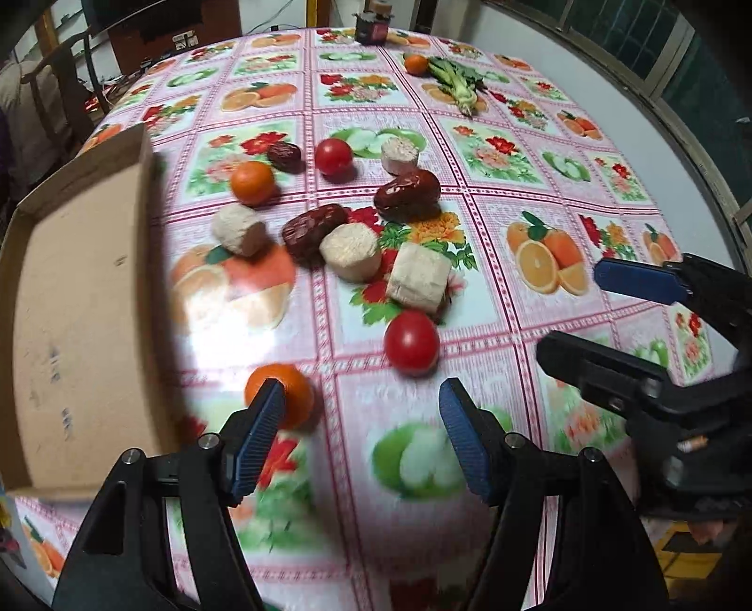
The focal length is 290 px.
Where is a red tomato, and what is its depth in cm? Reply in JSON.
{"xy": [411, 338], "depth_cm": 14.1}
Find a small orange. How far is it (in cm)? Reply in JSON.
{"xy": [252, 181], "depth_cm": 17.6}
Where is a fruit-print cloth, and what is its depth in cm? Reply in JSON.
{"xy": [361, 514], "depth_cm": 12.9}
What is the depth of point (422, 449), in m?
0.145
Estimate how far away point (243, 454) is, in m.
0.071
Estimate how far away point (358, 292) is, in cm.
17.4
